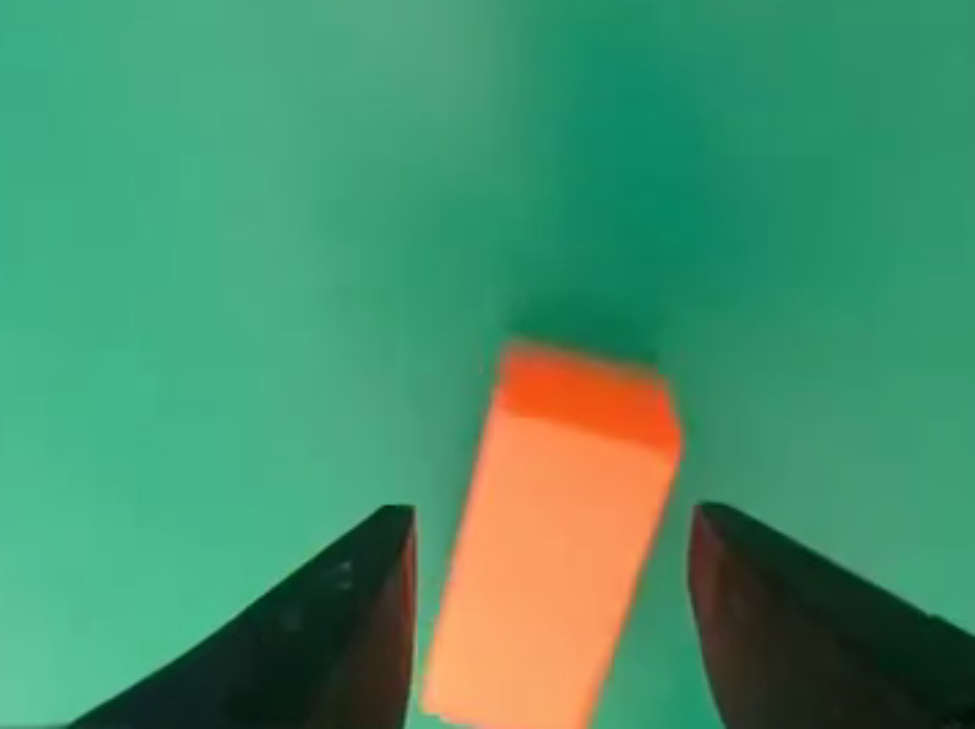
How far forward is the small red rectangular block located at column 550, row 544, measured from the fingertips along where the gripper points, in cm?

About 1.7 cm.

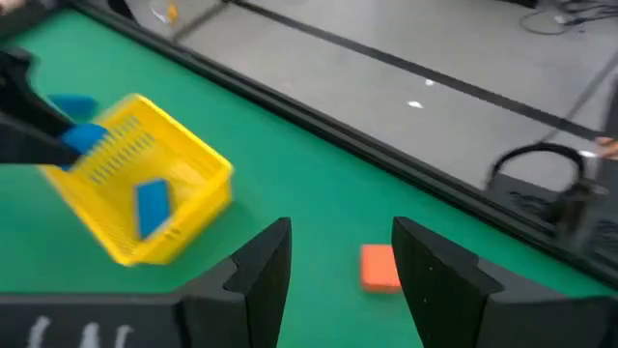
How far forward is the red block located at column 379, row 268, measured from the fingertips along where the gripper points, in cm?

About 10.7 cm.

